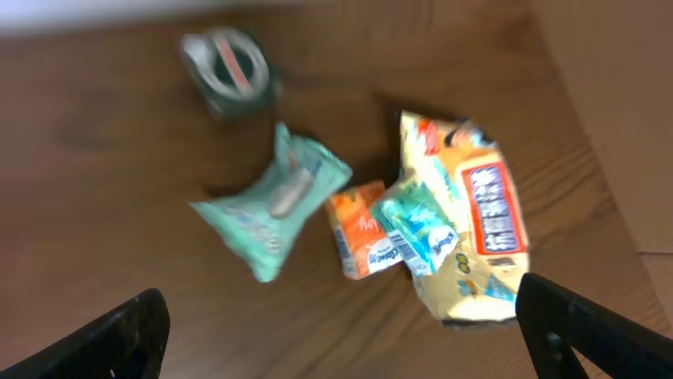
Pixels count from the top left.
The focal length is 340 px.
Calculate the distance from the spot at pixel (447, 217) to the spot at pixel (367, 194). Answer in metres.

0.074

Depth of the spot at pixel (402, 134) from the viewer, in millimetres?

300

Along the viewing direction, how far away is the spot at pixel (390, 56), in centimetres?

38.1

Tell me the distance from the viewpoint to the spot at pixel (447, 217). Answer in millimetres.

305

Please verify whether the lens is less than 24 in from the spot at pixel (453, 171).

Yes.

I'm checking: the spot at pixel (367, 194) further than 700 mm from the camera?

No.

